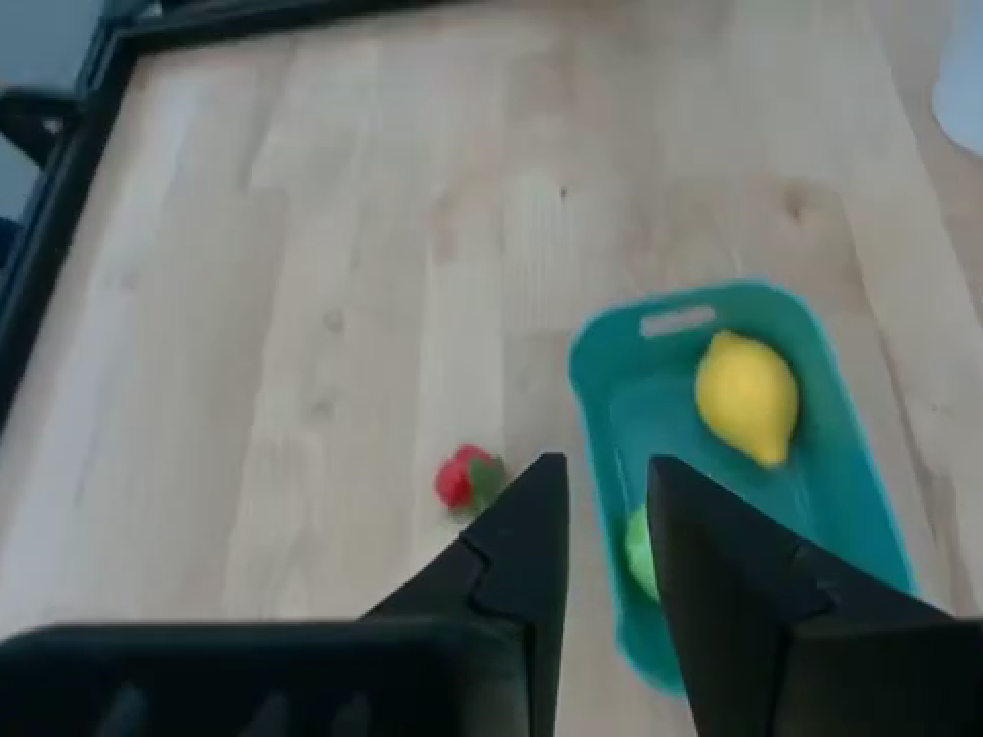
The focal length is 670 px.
1. Ignore everything else; how wide is the yellow lemon at 744,375? [cm] Round it.
5
2. i need the depth for the teal tub at 639,347
[cm] Round it.
31
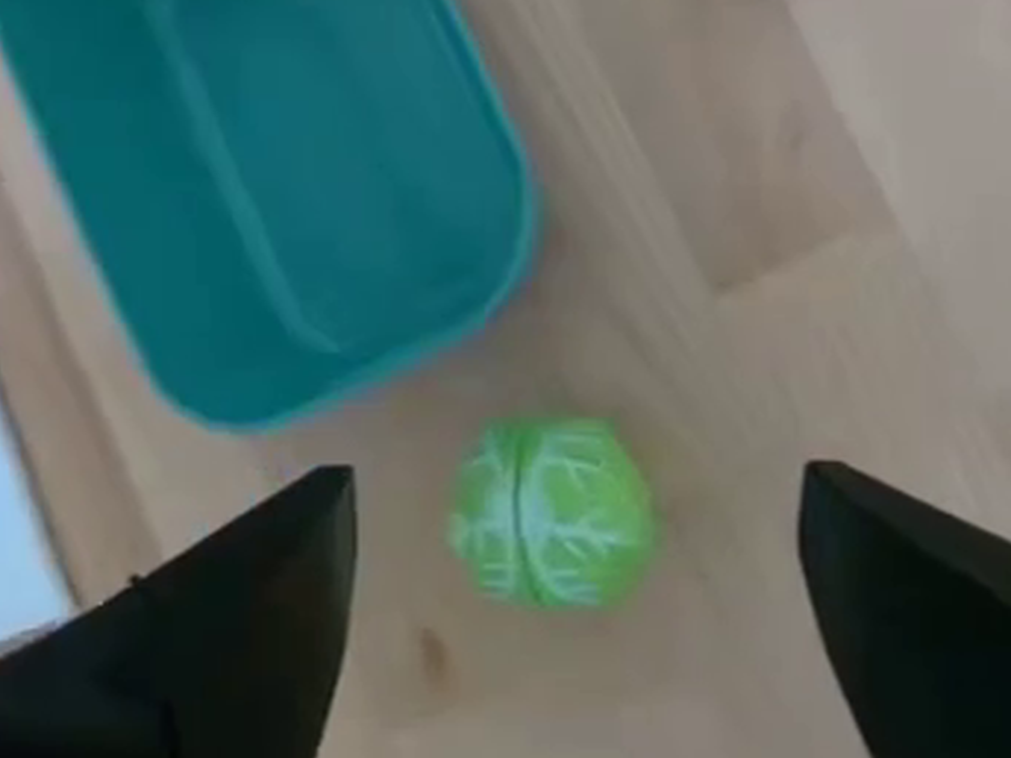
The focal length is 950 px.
3. Ignore everything else; how wide is the round light-green produce at 553,515? [cm] Round it.
5
4. i need the depth for the round light-green produce at 553,515
[cm] Round it.
22
